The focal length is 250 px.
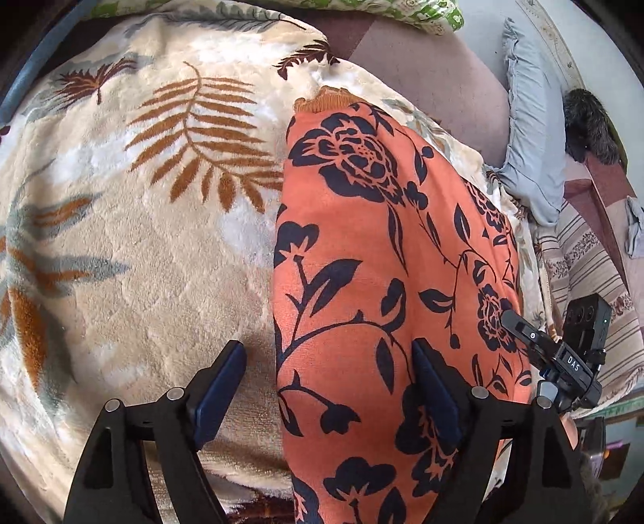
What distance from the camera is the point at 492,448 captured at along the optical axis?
4.2cm

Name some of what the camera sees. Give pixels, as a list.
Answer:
- cream leaf-print blanket (141, 262)
- light blue pillow (531, 141)
- striped cover (584, 262)

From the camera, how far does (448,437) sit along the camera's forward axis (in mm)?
61

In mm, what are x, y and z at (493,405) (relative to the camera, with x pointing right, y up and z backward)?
(54, -42, -58)

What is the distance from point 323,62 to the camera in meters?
0.155

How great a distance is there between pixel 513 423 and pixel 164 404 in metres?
0.108

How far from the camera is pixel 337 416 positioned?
0.070m

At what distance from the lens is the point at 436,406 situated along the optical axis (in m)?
0.074

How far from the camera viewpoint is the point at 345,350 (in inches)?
3.01

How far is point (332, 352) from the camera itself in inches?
3.00

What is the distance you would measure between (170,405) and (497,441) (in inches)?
3.74

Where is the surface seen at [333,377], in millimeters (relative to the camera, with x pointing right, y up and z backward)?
(2, -32, -74)

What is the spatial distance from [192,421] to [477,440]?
0.265 ft

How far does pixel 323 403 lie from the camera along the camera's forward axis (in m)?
0.072
